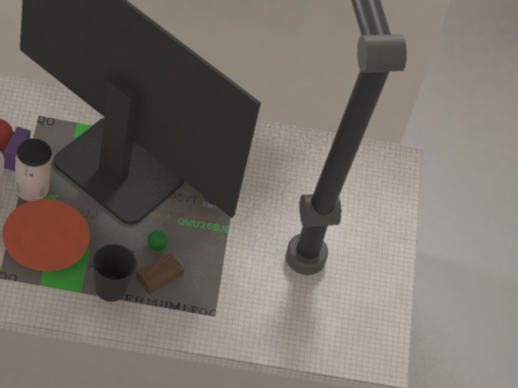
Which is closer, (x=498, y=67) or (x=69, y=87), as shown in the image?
(x=69, y=87)

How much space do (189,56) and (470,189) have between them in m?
1.605

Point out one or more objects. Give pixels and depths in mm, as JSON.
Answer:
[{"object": "can", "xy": [32, 169], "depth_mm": 3266}, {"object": "cup", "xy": [112, 271], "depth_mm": 3268}]

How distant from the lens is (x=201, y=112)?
310.0 cm

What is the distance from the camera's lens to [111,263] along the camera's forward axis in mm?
3251

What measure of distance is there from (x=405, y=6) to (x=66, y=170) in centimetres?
79.6

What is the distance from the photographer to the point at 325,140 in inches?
139.67

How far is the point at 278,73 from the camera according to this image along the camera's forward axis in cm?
385.0

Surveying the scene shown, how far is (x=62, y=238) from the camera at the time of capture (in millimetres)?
3313

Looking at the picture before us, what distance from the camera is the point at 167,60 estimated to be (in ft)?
10.085

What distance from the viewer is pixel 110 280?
10.405 ft

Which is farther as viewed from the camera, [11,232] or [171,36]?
[11,232]

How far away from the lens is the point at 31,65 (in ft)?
12.850

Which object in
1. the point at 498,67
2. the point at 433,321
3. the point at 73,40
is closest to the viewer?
the point at 73,40

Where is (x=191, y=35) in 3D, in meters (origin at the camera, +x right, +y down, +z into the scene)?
(-0.146, -0.343, 3.780)

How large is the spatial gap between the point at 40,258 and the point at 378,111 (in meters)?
0.979

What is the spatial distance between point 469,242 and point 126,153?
1.314 metres

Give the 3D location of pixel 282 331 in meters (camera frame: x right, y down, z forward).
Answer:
(0.043, 0.256, 3.269)
